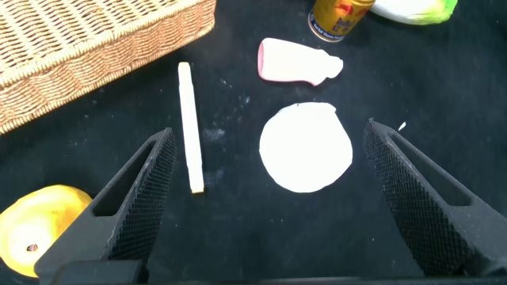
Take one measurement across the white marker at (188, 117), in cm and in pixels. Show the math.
True size ~ 15.2 cm
Edge pixels: (183, 62), (197, 192)
Size in pixels = sqrt((197 - 183)**2 + (192 - 62)**2) = 131 px
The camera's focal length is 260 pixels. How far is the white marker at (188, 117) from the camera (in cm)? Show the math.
Depth = focal length * true size / size in pixels = 260 * 15.2 / 131 = 30.2 cm
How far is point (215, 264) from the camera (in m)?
0.256
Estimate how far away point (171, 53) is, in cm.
31.3
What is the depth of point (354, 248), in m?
0.299
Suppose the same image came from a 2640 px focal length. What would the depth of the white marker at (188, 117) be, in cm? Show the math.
Depth = focal length * true size / size in pixels = 2640 * 15.2 / 131 = 306.3 cm
